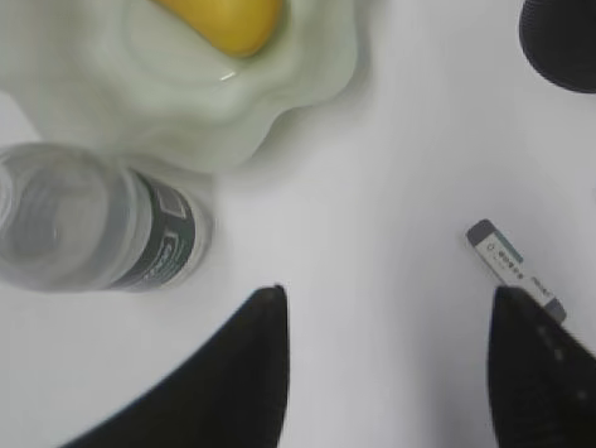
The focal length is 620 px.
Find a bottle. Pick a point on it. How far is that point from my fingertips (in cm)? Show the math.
Where the fingertips would meet: pixel (384, 328), depth ≈ 12.0 cm
Bottle: pixel (63, 218), depth ≈ 22.4 cm
Forward = object depth - fingertip depth = 22.4 - 12.0 = 10.4 cm
Right of the fingertips ≈ -11.3 cm
Down from the fingertips ≈ -1.3 cm
Distance = sqrt(forward^2 + right^2 + down^2) = sqrt(10.4^2 + (-11.3)^2 + (-1.3)^2) = 15.4 cm
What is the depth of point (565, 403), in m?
0.079
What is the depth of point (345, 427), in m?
0.320
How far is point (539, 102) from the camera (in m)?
0.350
